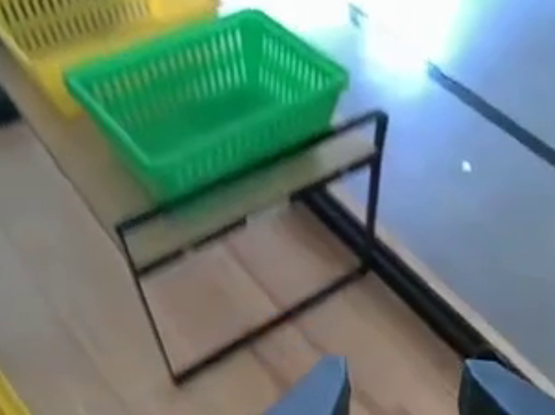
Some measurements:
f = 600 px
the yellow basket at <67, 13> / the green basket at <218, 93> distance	169 mm.
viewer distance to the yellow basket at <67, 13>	508 mm.
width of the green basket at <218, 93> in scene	149 mm.
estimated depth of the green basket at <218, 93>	464 mm.
